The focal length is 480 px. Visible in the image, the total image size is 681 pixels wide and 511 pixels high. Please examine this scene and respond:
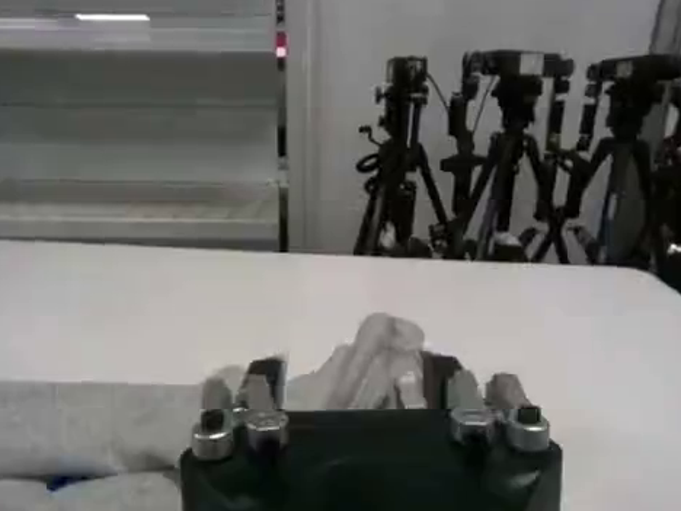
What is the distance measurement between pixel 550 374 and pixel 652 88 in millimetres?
984

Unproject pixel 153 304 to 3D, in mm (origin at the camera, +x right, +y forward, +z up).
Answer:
(-186, 479, -49)

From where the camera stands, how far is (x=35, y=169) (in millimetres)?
1341

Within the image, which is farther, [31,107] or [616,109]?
[31,107]

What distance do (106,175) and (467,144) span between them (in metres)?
0.974

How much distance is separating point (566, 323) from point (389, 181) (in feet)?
1.951

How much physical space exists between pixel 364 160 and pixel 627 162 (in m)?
0.623

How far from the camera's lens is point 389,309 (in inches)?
18.88

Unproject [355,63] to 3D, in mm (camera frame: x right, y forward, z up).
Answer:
(45, 1429, 564)

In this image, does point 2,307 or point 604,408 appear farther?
point 2,307

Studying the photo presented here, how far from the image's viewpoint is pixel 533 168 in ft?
3.822

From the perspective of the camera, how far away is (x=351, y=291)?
0.519 m

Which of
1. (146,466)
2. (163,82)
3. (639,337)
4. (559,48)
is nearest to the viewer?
(146,466)

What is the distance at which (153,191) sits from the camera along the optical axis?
1.250m

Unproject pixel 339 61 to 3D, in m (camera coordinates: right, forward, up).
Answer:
(-0.002, 1.422, 0.565)

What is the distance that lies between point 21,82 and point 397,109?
3.300 ft

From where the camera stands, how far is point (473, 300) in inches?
19.80

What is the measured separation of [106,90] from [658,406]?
4.528 ft

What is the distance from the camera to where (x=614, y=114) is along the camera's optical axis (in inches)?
43.75

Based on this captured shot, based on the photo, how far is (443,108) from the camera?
1.482 meters

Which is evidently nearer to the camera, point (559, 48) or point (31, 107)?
point (31, 107)

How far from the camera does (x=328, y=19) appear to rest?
4.578ft

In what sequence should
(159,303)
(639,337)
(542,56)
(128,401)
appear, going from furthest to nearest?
(542,56)
(159,303)
(639,337)
(128,401)
